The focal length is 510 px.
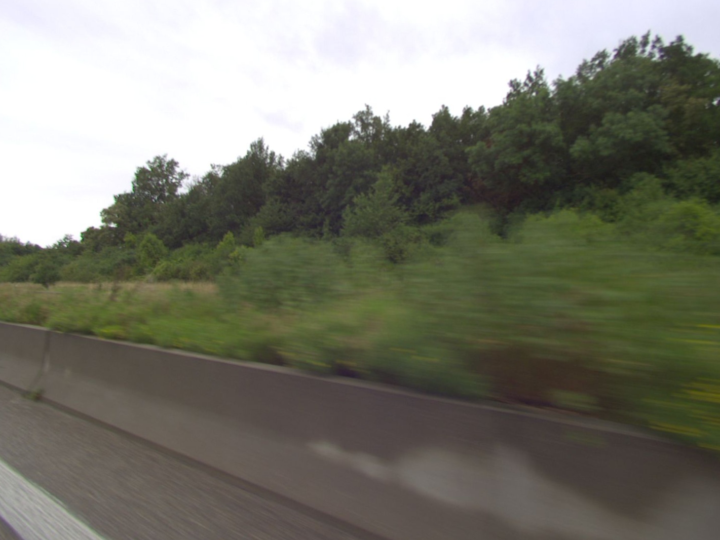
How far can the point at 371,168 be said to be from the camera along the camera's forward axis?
5139cm

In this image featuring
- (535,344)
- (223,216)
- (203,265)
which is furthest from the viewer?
(223,216)

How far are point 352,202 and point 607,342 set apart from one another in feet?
159

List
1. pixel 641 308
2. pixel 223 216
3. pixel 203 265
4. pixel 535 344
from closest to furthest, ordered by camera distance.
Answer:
pixel 641 308 < pixel 535 344 < pixel 203 265 < pixel 223 216

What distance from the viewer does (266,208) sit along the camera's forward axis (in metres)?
57.3

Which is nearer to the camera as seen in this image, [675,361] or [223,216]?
[675,361]

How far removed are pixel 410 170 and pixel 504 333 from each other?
47763 millimetres

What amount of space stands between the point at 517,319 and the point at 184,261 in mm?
55490

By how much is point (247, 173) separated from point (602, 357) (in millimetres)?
65705

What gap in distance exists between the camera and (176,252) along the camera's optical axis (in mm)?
65073

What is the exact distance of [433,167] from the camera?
153 feet

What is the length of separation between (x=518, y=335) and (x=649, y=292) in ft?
76.0

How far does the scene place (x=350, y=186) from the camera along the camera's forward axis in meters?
51.0

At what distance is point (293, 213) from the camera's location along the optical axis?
57.3 meters

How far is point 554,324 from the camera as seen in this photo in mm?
2502

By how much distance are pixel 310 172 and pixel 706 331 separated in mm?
55176

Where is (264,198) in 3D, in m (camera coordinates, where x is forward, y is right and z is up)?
(68.85, -13.26, 9.60)

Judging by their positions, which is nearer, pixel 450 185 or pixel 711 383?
pixel 711 383

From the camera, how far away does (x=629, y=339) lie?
2.11 meters

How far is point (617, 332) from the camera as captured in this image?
7.41 ft

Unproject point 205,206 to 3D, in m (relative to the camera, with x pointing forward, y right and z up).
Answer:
(70.11, -21.88, 8.72)

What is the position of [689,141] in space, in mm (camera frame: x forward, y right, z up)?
(37349, 23392, 8960)
